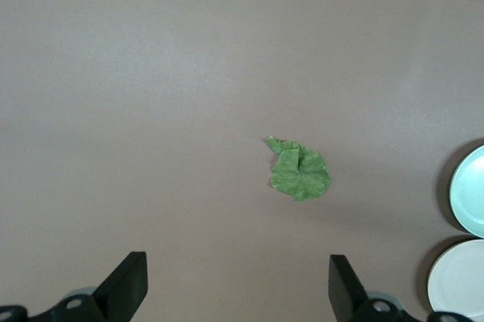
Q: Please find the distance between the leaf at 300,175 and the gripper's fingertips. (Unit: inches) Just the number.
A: 17.5
